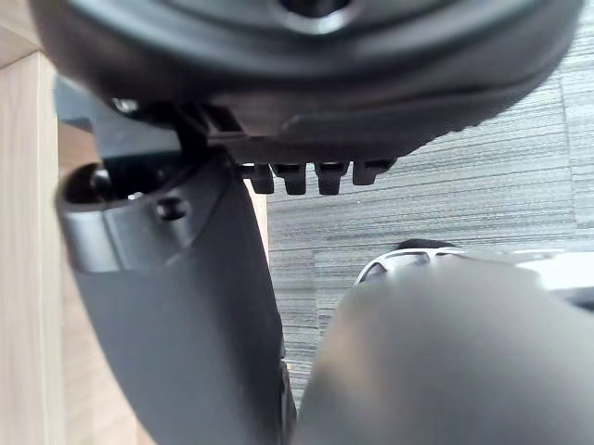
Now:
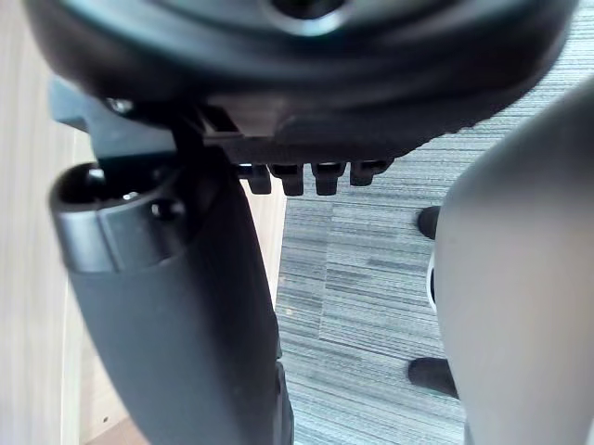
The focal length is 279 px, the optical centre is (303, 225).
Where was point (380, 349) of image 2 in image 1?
hidden
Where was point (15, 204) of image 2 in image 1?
out of view
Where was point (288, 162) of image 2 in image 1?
on the gripper
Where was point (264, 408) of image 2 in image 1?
on the gripper
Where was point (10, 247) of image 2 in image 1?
out of view
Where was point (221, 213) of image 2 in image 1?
on the gripper
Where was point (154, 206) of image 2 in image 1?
on the gripper
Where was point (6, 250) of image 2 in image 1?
out of view
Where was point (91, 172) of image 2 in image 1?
on the gripper
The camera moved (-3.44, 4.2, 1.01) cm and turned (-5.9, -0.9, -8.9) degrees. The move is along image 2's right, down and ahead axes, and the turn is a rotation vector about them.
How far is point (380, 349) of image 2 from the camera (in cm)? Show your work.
Same point in image 1: hidden, so can't triangulate
Depth ≈ 59.3 cm
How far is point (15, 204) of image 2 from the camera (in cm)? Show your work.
Same point in image 1: out of view, so can't triangulate
Depth ≈ 26.0 cm
